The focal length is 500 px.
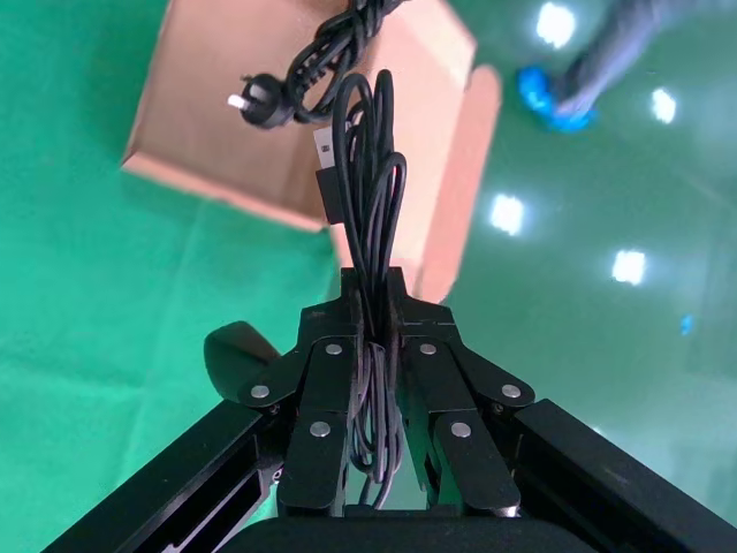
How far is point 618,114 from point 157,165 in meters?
0.675

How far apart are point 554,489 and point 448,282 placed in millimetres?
518

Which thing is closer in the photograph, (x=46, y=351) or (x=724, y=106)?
(x=46, y=351)

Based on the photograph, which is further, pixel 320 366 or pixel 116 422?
pixel 116 422

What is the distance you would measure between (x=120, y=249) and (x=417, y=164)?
1.059ft

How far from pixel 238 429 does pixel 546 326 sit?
671 millimetres

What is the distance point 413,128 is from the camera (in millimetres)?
557

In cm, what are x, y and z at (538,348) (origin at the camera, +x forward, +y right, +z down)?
(69.6, 23.1, 9.8)

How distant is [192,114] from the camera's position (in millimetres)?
432

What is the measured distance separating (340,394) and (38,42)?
1.362ft

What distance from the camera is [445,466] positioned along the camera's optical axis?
84mm

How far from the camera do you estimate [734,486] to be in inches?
41.11

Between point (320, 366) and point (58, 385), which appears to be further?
point (58, 385)

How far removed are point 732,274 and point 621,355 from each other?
37.4 centimetres

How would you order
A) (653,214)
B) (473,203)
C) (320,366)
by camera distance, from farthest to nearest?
1. (653,214)
2. (473,203)
3. (320,366)

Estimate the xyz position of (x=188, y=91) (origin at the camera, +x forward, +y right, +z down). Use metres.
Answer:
(0.429, -0.157, -0.161)

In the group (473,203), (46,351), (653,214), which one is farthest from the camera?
(653,214)

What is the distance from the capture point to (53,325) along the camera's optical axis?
381mm

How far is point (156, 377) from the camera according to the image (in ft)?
1.396

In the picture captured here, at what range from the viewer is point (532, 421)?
0.308 ft

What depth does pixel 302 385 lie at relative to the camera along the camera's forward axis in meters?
0.106

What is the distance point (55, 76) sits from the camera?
0.374 metres

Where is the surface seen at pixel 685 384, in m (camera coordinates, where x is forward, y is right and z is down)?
(0.917, 0.565, 0.193)
